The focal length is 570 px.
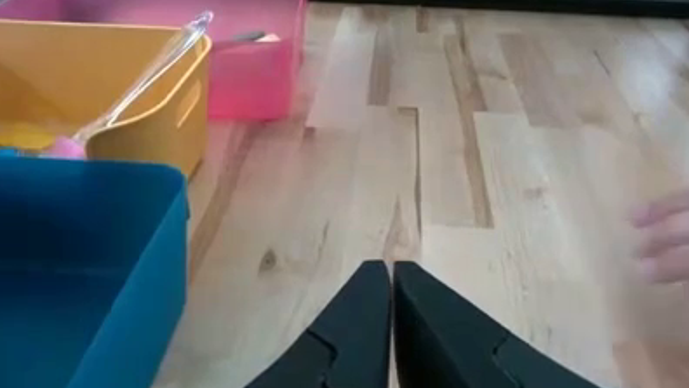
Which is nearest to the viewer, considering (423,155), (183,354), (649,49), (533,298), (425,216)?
(183,354)

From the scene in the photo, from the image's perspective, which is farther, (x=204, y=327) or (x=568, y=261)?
(x=568, y=261)

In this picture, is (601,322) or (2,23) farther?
(2,23)

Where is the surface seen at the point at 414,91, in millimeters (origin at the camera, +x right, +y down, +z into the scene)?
(55, -80, 437)

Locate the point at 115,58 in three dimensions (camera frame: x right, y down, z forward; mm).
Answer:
(-156, -92, 380)

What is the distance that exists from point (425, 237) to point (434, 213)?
0.86 inches

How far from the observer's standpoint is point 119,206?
27.1 centimetres

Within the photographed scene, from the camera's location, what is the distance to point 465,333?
7.5cm

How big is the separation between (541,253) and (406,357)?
231 mm

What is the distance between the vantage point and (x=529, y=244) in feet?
1.010

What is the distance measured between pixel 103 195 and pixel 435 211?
0.177 metres

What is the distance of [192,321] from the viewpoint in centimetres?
26.0

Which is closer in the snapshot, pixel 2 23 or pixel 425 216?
pixel 425 216

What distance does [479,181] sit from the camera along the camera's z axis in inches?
13.75

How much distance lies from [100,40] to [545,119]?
319 mm

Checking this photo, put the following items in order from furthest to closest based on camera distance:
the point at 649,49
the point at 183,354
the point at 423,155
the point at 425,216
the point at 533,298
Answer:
the point at 649,49 > the point at 423,155 > the point at 425,216 > the point at 533,298 > the point at 183,354

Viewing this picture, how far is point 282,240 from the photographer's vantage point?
30.3cm

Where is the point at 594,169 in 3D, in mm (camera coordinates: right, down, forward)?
(162, -16, 365)

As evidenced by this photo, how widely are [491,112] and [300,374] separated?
380 millimetres

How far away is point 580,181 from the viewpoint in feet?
1.160

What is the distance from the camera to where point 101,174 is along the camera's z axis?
0.266 m

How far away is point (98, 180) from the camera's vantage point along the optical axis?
0.875 feet

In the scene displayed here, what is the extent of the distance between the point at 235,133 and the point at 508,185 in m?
0.185
